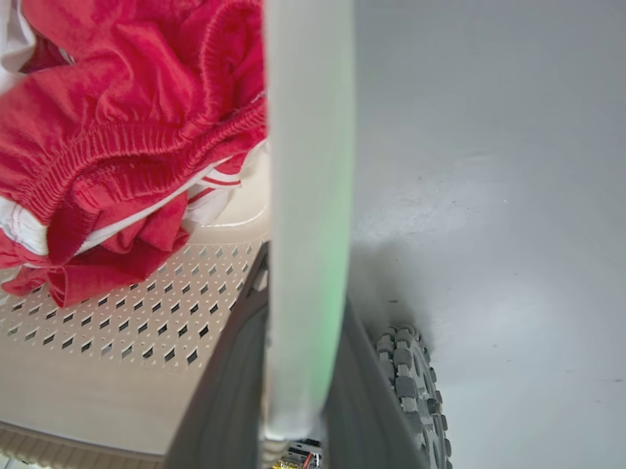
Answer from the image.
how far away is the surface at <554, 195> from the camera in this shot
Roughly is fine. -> Roughly 13 inches.
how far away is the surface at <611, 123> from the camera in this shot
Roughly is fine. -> Roughly 12 inches.
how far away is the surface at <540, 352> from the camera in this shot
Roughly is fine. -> Roughly 18 inches.
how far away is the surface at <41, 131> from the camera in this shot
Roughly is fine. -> Roughly 6 inches.
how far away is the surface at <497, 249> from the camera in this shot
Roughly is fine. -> Roughly 15 inches.
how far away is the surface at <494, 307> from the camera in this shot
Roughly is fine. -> Roughly 17 inches.
